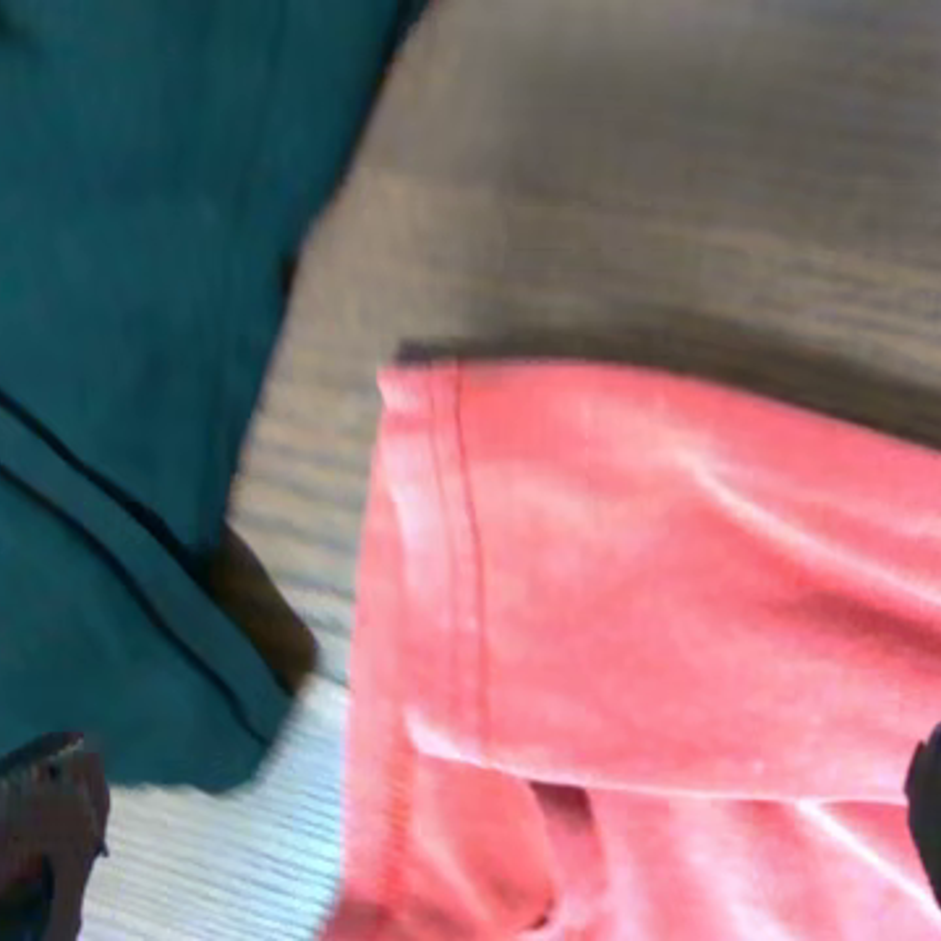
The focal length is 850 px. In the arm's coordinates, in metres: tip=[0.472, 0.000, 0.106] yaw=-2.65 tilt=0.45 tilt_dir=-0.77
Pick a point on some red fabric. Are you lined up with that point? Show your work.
Red fabric: pixel (696, 586)
Going straight down, the gripper lands at: (569, 601)
Offset right in the picture: about 0.030 m
Offset up in the picture: about 0.005 m
Picture right, in the arm's axes = (cos(yaw), sin(yaw)) = (cos(-2.65), sin(-2.65)) = (-0.882, -0.472)
Picture up, in the arm's axes = (-sin(yaw), cos(yaw)) = (0.472, -0.882)
Move = offset right * picture right + offset up * picture up = 0.030 * (-0.882, -0.472) + 0.005 * (0.472, -0.882) = (-0.024, -0.019) m
Target = tip + move = (0.472, 0.000) + (-0.024, -0.019) = (0.448, -0.019) m
Distance to move = sqrt((-0.024)^2 + (-0.019)^2) = 0.031 m
Lined up (within 0.02 m)? 0.031 >= 0.02, so no
